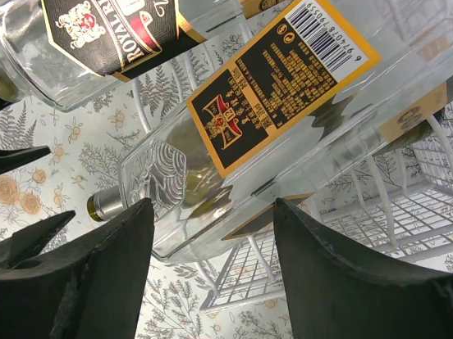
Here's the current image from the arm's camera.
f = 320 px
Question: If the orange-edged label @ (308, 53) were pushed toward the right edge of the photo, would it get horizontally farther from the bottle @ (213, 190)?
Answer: Yes

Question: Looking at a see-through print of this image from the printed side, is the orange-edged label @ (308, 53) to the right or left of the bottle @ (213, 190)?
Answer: Right

